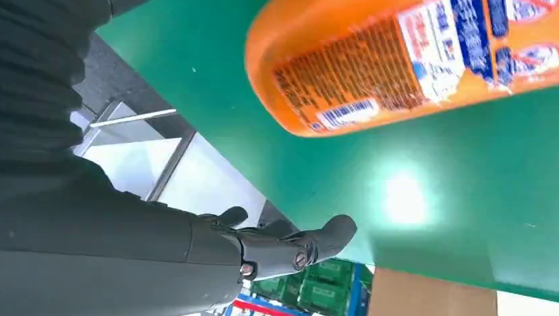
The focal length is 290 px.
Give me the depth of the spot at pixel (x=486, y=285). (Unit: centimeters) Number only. 51.2
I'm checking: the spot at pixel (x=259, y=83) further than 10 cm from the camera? Yes.
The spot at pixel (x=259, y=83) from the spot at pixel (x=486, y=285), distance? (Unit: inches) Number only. 23.1
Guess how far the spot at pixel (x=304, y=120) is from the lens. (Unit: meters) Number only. 0.156
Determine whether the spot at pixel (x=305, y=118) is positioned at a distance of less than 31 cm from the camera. Yes.
